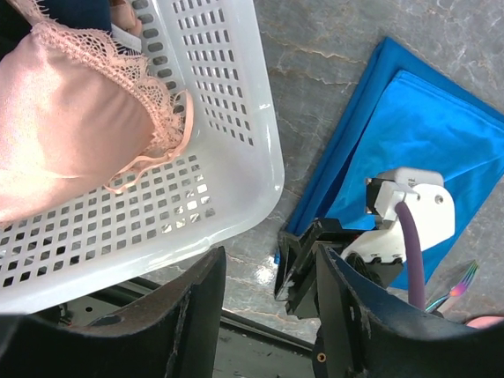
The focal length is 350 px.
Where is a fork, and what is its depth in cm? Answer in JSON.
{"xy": [467, 279], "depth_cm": 50.4}
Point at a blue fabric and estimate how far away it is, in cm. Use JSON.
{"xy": [412, 118], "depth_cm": 35.5}
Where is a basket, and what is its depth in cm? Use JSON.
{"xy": [105, 238], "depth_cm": 24.1}
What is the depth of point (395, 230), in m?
0.23
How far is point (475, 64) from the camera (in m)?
0.35
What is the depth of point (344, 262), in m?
0.13
